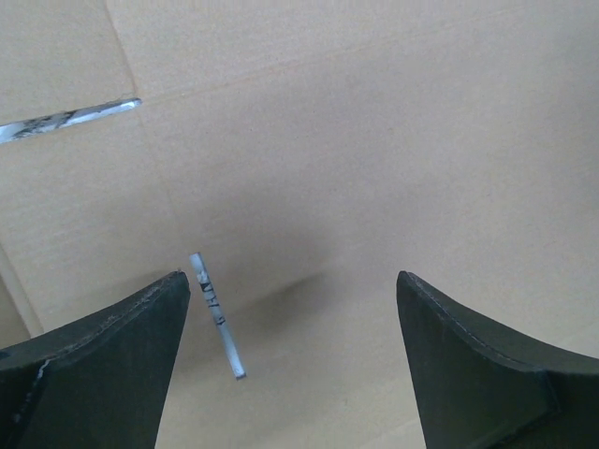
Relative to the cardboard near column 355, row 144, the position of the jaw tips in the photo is lower.
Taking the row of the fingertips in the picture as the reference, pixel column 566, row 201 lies above it.
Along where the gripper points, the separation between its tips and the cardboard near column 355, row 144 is 6 cm.
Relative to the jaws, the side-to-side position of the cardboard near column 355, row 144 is 3 cm to the right.
